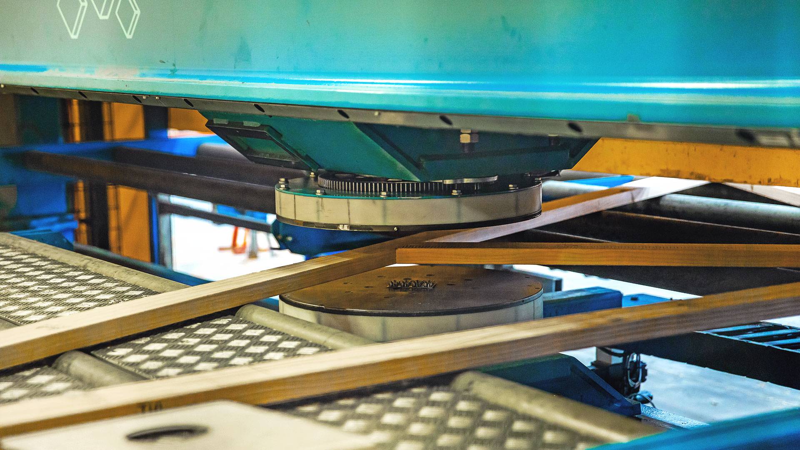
Need the farther of the wooden plank seen at (x=579, y=206) and the circular metal press head seen at (x=405, y=202) from the camera.
The wooden plank.

Longest visible extent of the lower circular die in metres?
0.49 m.

What is the real-world size of the circular metal press head seen at (x=405, y=202) at its longest in metres?
0.50 m.

The gear ring is how far from the camera in metres?
2.26 m.

